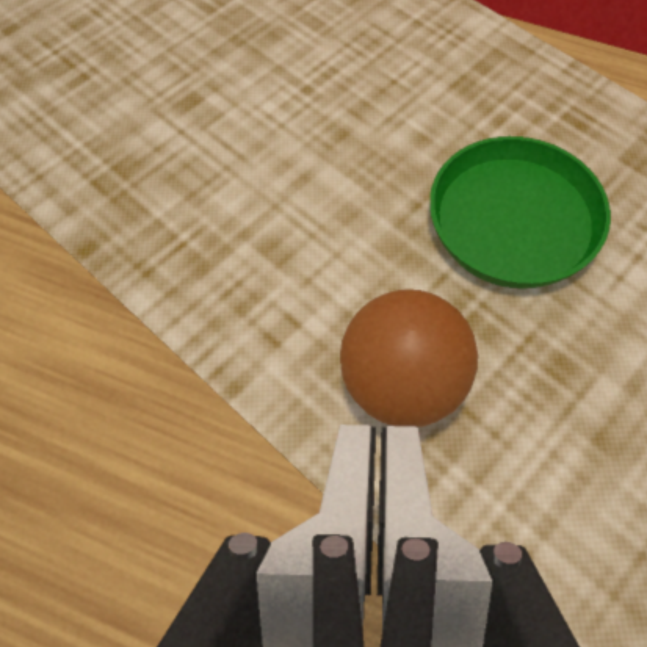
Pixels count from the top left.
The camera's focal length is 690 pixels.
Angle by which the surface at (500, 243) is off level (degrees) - 0°
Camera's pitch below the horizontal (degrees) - 63°
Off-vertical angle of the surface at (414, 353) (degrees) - 69°
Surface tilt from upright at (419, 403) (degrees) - 27°
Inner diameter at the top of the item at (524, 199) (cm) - 6 centimeters
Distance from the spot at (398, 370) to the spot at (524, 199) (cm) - 11 centimeters
